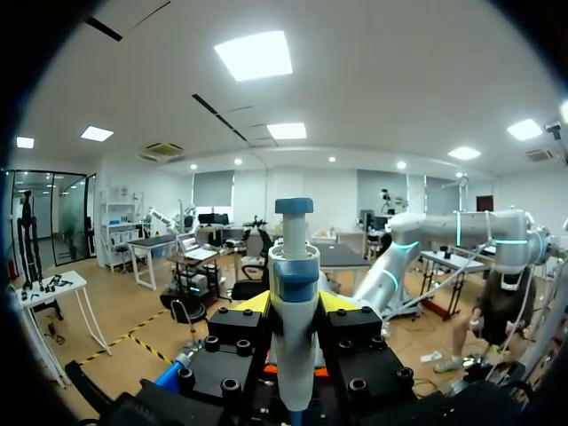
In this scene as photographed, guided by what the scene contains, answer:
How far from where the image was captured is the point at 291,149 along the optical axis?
3680 millimetres

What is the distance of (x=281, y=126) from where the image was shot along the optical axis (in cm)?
271.0

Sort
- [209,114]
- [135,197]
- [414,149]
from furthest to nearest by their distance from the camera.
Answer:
[135,197] > [414,149] > [209,114]

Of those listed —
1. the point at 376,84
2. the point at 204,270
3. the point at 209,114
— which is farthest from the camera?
the point at 204,270

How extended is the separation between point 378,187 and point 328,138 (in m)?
2.761

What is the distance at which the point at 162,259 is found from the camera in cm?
387.3

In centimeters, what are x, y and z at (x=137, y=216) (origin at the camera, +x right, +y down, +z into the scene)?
(-391.9, -12.0, 353.4)

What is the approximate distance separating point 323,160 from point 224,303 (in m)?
3.855

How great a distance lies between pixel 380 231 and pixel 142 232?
20.939 ft

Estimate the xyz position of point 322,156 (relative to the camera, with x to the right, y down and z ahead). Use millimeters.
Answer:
(688, -1522, 4192)

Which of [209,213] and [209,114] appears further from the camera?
[209,213]

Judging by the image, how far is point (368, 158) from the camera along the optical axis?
404.6 centimetres

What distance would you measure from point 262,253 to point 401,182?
473.8 centimetres

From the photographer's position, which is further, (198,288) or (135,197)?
(135,197)

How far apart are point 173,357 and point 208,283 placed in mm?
1443

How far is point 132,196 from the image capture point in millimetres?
3344

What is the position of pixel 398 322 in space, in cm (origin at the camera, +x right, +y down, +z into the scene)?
(125.1, 120.5, 176.1)

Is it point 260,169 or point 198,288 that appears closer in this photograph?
point 198,288

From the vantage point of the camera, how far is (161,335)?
133.1cm

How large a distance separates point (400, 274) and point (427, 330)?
1.891m

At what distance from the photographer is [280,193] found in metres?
5.291

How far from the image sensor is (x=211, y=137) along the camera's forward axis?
2.993 meters

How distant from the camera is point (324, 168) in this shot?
5.250 m
